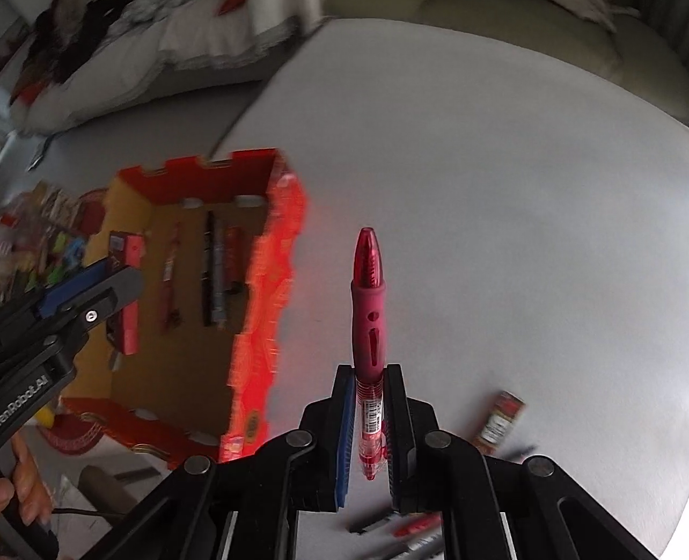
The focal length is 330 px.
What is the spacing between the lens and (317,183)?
1.201 feet

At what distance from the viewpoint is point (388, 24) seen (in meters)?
0.446

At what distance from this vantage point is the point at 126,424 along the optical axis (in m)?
0.278

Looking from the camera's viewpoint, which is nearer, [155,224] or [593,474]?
[593,474]

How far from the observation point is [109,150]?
133.8cm

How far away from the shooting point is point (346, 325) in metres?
0.312

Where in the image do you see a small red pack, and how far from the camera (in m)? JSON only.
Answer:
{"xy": [498, 420], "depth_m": 0.254}

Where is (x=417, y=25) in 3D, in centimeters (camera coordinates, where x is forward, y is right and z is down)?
(43.2, 11.2, -43.1)

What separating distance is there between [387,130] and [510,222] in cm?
18.0

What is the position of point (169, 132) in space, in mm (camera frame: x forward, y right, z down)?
(1215, -774, -642)

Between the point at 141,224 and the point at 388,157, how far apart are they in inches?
13.25

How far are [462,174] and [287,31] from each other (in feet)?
2.564

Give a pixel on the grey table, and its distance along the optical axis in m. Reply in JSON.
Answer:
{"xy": [528, 191], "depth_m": 0.313}

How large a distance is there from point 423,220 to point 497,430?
21.5 centimetres

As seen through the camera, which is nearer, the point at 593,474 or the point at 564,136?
the point at 593,474

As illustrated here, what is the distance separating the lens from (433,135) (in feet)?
1.169

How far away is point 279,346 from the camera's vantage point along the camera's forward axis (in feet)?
1.048

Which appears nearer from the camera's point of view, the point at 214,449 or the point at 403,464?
the point at 403,464

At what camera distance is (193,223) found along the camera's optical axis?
0.387m

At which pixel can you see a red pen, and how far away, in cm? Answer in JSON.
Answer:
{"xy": [368, 299], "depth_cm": 9.8}
